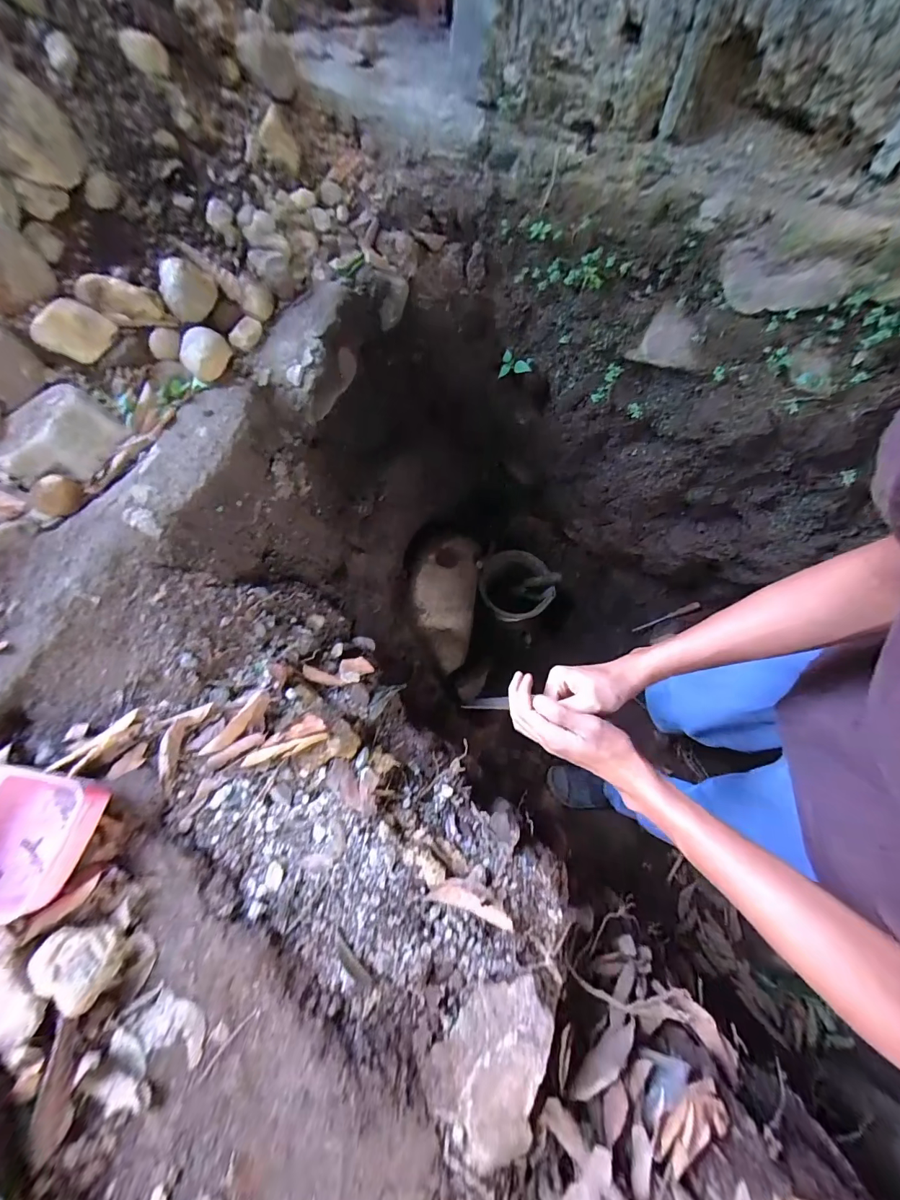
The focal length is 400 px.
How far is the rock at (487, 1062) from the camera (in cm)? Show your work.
Endpoints: (522, 974), (480, 1175)
Actual span: about 19.7 cm
Span in pixels = sqrt((522 - 480)^2 + (1175 - 974)^2) = 205 px
Distance = focal length * actual span / span in pixels = 400 * 19.7 / 205 = 38.4 cm
